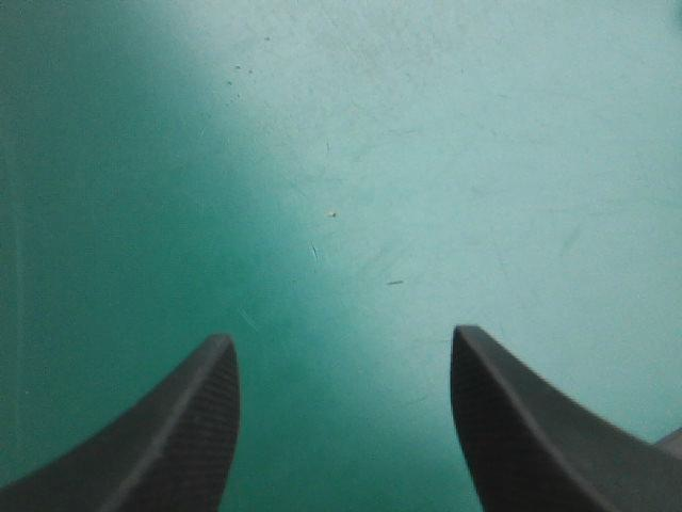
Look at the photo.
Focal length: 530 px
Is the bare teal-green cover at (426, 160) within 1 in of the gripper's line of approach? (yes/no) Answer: no
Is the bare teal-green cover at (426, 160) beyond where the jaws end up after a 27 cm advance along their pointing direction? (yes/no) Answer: no
